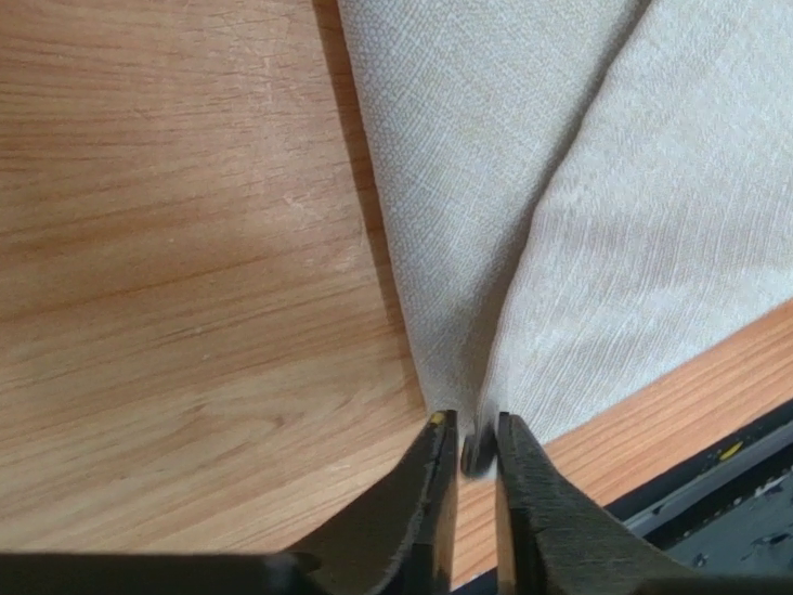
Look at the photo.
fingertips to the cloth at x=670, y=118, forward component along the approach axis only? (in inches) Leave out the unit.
2.7

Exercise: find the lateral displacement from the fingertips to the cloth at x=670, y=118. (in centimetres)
4.6 right

